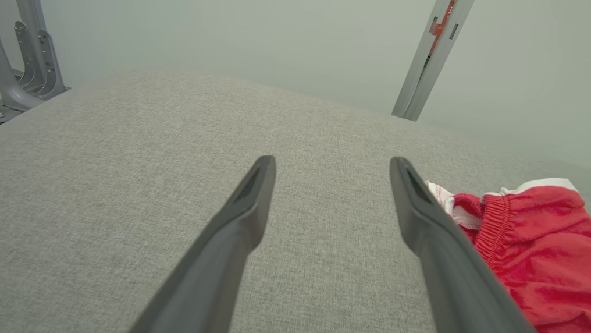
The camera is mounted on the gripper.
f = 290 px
The estimated depth of the garment at pixel 556,264 from the camera is 19.2 cm.
Comparing the surface at 192,194 with the surface at 384,284, the nearer to the camera is the surface at 384,284.
The estimated depth of the surface at 266,286 from the camera is 19.5 cm.
The vector from the garment at pixel 556,264 to the surface at 192,194 has a length of 28.8 cm.
